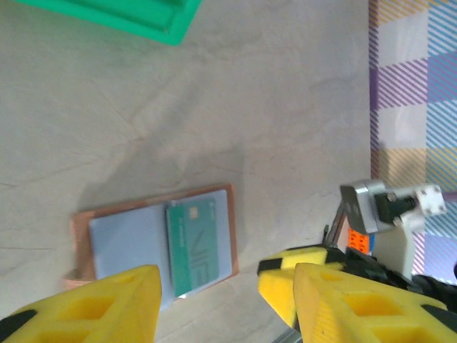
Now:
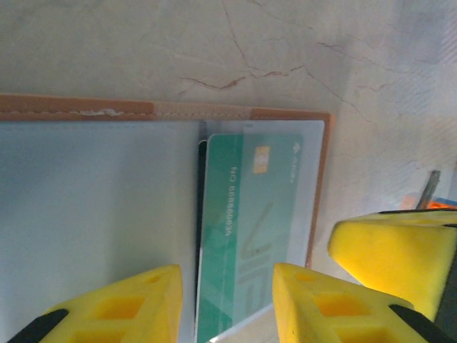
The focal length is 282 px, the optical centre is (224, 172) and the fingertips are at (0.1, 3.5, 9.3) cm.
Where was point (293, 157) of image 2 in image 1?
[211, 209]
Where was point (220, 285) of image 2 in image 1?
[181, 269]
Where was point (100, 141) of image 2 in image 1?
[129, 218]
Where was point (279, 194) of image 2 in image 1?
[206, 225]
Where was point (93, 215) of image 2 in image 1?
[128, 245]
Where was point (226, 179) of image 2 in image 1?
[177, 223]
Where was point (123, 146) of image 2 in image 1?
[136, 219]
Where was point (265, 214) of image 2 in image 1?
[200, 235]
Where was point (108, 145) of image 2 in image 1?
[131, 219]
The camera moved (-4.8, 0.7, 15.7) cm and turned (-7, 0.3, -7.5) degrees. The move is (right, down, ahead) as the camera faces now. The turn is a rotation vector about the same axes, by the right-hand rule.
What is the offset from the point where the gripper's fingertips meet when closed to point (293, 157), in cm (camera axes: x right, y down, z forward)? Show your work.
In image 1: (211, 209)
Lens distortion: small
Corrected for the turn = (211, 209) rotated by (7, -0.3, 7.5) degrees = (207, 172)
Parallax in x = 207 - 293 = -86 px
Pixels from centre = 207 - 224 = -17 px
Depth = (focal length * move right - pixels from centre * move ahead) / parallax = (282 * (-4.8) - (-17) * 15.7) / (-86) = (-1353.6 - (-266.9)) / (-86) = -1086.7 / (-86) = 12.6 cm
Right of the camera = (x - centre x) * depth / focal length = (293 - 224) * 12.6 / 282 = 3.1 cm
Down from the camera = (y - centre y) * depth / focal length = (157 - 172) * 12.6 / 282 = -0.7 cm
Offset = (right, down, depth) - fingertips = (3.1, -0.7, 12.6) - (0.1, 3.5, 9.3) = (3.0, -4.2, 3.3) cm
Would the fingertips close on that exact spot? no
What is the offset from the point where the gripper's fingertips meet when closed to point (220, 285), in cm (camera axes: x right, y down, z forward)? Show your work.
In image 1: (181, 269)
Lens distortion: small
Corrected for the turn = (181, 269) rotated by (7, -0.3, 7.5) degrees = (171, 226)
Parallax in y = 226 - 285 = -59 px
Pixels from centre = 226 - 172 = 54 px
Depth = (focal length * move down - pixels from centre * move ahead) / parallax = (282 * 0.7 - 54 * 15.7) / (-59) = (197.4 - 847.8) / (-59) = -650.4 / (-59) = 11.0 cm
Right of the camera = (x - centre x) * depth / focal length = (220 - 224) * 11.0 / 282 = -0.2 cm
Down from the camera = (y - centre y) * depth / focal length = (285 - 172) * 11.0 / 282 = 4.4 cm
Offset = (right, down, depth) - fingertips = (-0.2, 4.4, 11.0) - (0.1, 3.5, 9.3) = (-0.3, 0.9, 1.7) cm
Would the fingertips close on that exact spot? maybe
